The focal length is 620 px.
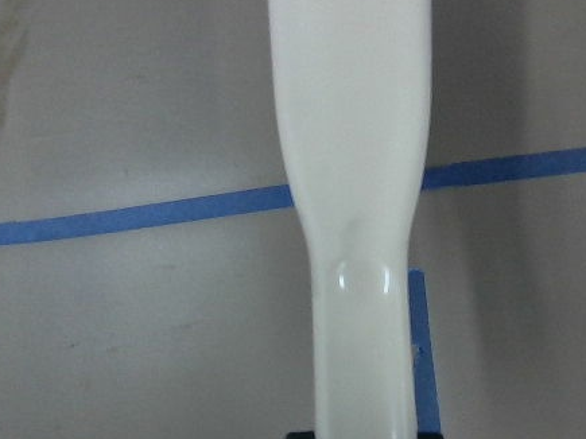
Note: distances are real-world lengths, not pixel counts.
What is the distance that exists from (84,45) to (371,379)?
20.8cm

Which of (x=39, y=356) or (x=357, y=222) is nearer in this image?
(x=357, y=222)

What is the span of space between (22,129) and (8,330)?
0.307ft

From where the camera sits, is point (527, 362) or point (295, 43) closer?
point (295, 43)

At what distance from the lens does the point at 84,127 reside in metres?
0.281

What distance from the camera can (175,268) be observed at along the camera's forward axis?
28.1cm

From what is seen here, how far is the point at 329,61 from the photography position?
5.74 inches

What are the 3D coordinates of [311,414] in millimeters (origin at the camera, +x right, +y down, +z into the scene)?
(9, 88, 278)

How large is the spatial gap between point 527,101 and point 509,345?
103mm

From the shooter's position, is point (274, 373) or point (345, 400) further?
point (274, 373)

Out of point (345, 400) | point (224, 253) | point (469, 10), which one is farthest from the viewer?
point (224, 253)

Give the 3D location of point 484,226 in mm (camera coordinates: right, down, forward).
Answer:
(80, 3, 259)

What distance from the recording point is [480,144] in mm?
256

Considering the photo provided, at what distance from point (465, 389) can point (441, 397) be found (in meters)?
0.011

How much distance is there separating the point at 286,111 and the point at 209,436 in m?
0.188

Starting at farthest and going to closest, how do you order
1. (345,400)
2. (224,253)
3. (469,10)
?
1. (224,253)
2. (469,10)
3. (345,400)

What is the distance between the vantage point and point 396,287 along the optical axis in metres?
0.145

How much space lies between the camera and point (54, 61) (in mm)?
280

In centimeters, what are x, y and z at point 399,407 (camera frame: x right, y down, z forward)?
(2.4, 4.3, 14.0)

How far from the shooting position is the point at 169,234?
28.0 cm

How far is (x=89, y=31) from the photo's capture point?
277 millimetres

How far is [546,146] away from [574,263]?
1.98 inches

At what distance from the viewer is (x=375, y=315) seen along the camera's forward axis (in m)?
0.142
